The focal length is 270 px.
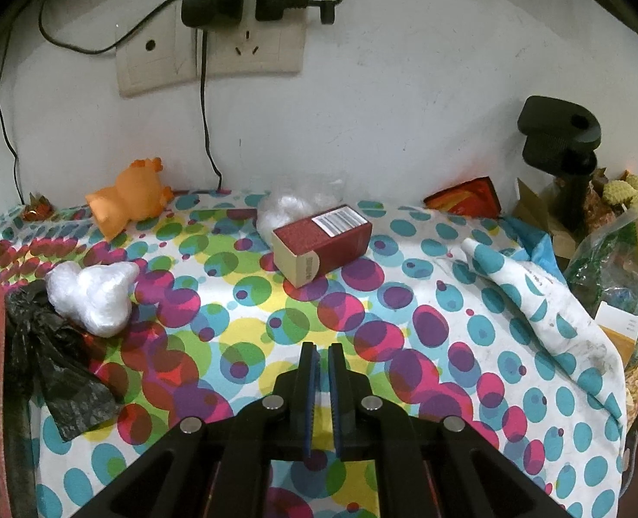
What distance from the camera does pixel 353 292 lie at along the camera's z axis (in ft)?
0.552

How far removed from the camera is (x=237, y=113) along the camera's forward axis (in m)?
0.195

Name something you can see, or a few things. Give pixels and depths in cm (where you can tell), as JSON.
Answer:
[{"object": "white plastic wad", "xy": [94, 296], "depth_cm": 10.7}, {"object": "clear bag", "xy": [291, 203]}, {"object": "maroon box", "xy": [321, 244], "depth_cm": 15.6}, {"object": "black bag", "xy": [53, 361]}, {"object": "orange toy", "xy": [129, 201], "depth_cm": 18.0}, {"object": "black clamp", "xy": [559, 145]}]

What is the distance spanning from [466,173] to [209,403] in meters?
0.286

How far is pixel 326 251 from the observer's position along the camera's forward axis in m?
0.161

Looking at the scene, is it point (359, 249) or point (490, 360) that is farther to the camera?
point (359, 249)

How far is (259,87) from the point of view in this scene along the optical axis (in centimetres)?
18.1

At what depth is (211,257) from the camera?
182mm

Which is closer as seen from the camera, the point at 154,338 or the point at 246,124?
the point at 154,338

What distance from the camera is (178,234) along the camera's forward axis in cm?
19.8

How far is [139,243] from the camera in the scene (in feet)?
0.619

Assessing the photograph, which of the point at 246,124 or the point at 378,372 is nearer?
the point at 378,372

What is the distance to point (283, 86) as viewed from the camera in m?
0.181

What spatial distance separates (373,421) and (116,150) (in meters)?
0.314

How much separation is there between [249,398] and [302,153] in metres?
0.197

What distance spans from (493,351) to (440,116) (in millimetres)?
195

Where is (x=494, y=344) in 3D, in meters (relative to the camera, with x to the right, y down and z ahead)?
(0.118, 0.055, 0.143)

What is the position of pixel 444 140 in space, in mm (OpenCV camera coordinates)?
(115, -112, 210)
